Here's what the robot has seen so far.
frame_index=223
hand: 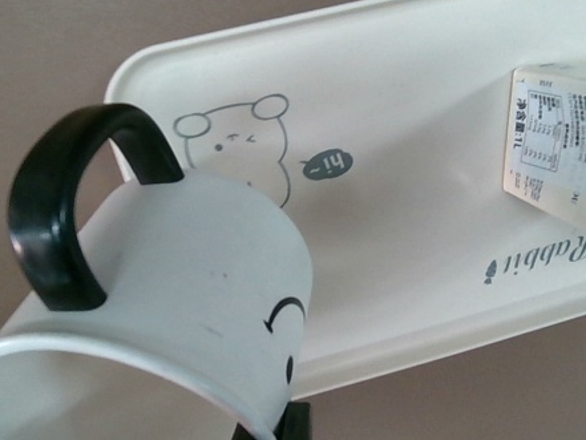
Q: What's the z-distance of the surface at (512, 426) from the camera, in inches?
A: roughly 14.9 inches
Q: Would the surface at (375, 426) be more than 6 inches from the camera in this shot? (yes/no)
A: yes
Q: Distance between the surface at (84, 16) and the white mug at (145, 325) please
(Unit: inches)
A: roughly 7.4 inches
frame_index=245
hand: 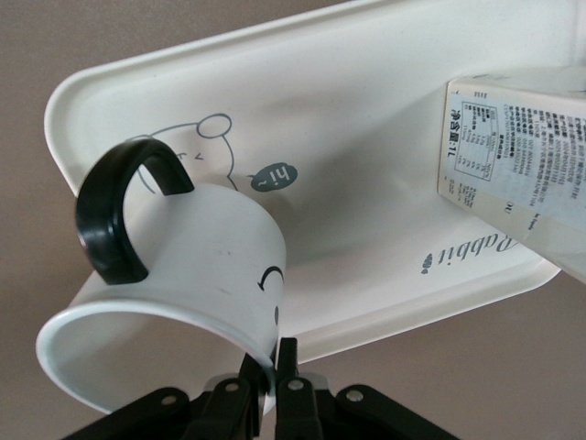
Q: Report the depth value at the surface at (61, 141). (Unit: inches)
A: roughly 7.0 inches
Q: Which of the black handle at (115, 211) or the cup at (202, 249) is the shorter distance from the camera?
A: the black handle
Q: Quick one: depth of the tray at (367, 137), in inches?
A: roughly 8.3 inches
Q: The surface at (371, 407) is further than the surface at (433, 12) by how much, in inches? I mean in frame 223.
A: roughly 3.4 inches
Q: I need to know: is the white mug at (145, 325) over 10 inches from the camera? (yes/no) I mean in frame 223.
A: no
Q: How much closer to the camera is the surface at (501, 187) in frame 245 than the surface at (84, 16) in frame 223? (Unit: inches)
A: 2.4 inches
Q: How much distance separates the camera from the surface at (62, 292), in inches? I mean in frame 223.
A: roughly 4.3 inches
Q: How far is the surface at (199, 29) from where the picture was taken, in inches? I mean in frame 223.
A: roughly 10.0 inches
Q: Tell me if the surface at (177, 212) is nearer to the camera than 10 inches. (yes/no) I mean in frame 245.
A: yes
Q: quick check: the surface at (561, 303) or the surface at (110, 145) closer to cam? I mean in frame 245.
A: the surface at (110, 145)
